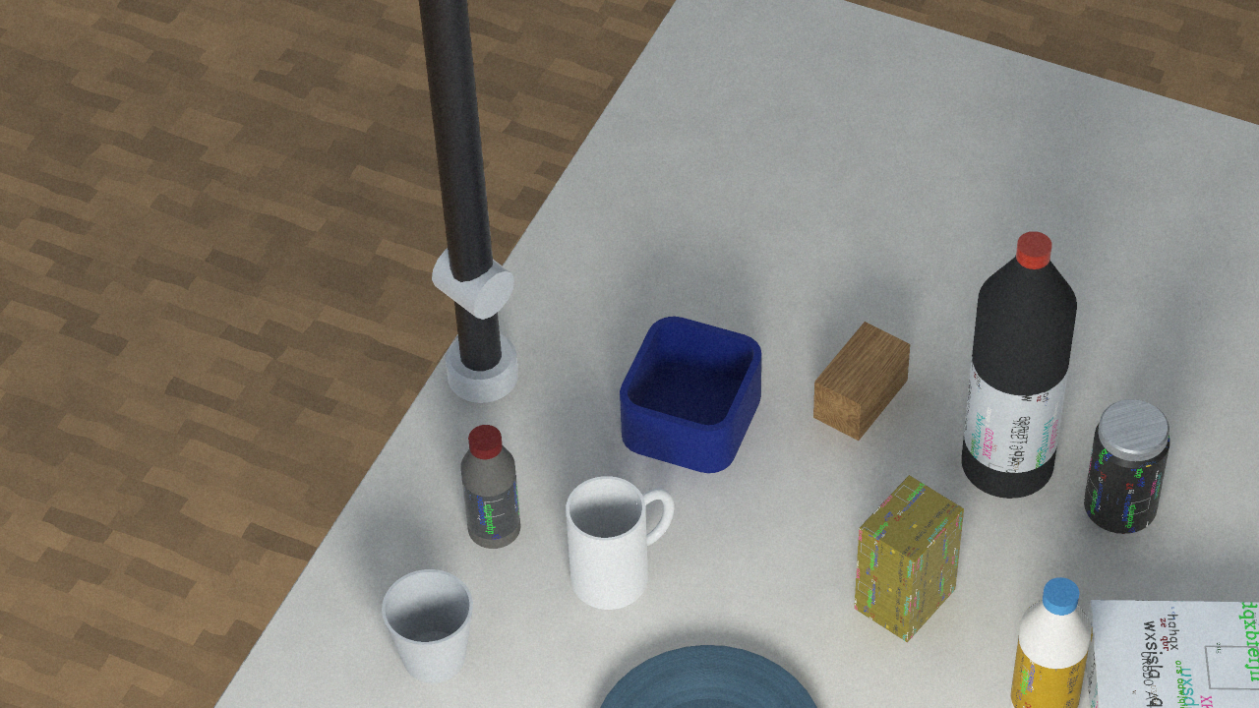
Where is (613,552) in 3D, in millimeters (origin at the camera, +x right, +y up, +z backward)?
(-15, -177, -2582)

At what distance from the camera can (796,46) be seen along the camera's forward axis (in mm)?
3110

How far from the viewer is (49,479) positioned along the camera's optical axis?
362.5 cm

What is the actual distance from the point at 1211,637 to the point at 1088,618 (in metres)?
0.111

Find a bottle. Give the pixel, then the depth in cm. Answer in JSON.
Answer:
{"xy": [1051, 650], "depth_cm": 245.7}

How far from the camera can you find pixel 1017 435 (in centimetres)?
264.4

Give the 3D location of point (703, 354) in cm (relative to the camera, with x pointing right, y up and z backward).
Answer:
(7.2, 0.0, -280.5)

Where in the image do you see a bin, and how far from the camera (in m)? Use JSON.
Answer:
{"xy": [690, 394], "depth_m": 2.805}

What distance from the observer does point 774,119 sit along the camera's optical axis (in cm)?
304.1

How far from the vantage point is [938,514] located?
255.3cm

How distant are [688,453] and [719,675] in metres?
0.243

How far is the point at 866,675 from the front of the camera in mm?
2598

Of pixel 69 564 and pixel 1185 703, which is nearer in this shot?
pixel 1185 703

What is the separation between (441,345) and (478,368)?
3.170 ft

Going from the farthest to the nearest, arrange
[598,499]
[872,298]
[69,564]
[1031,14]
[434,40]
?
[1031,14], [69,564], [872,298], [598,499], [434,40]

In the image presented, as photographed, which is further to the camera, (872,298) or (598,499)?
(872,298)

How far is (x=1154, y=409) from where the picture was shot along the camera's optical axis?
2.622m

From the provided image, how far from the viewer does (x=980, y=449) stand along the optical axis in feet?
8.807

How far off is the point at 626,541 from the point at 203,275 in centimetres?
140.4
